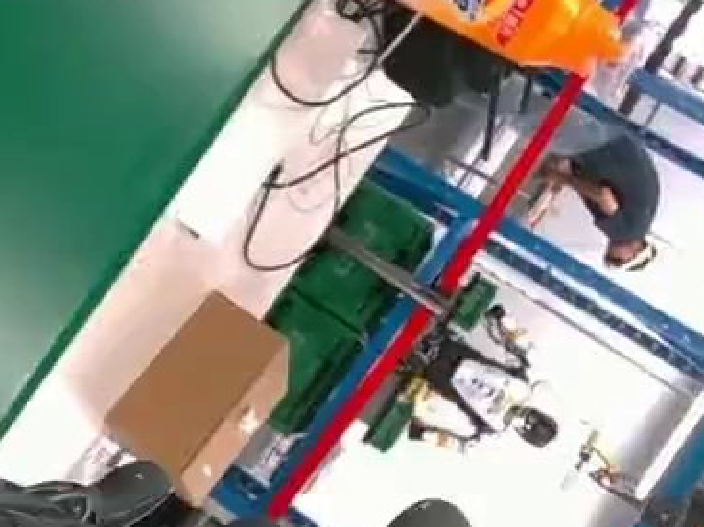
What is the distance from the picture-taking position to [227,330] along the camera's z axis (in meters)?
1.011

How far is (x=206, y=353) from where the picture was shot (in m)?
0.996

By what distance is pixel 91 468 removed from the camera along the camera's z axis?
3.352 ft

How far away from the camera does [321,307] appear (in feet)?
7.875
